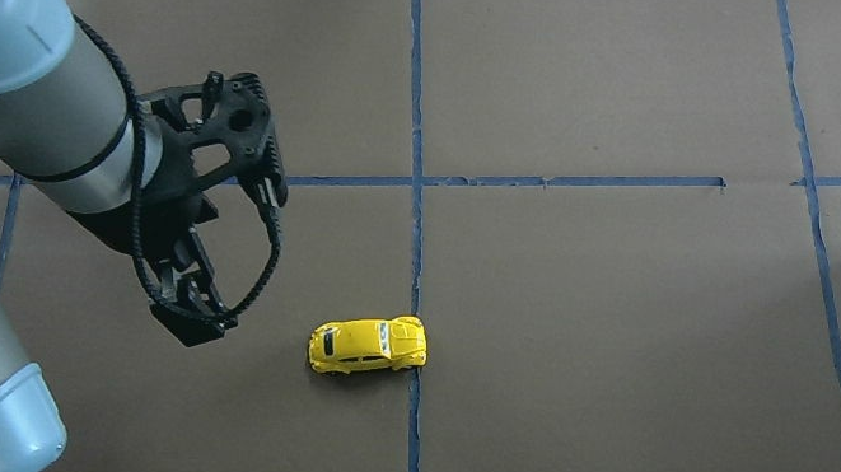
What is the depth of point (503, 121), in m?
0.928
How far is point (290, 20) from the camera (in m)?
0.969
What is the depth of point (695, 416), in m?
0.817
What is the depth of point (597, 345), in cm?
84.1
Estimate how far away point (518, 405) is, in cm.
81.9
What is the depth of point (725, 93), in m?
0.941
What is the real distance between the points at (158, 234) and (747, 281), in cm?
57.0
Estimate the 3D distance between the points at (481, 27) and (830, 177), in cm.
39.5
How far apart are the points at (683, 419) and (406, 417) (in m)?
0.254
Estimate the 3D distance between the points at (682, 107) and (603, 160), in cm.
11.0
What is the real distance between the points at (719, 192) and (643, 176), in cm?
7.8
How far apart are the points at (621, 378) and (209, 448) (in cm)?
38.1
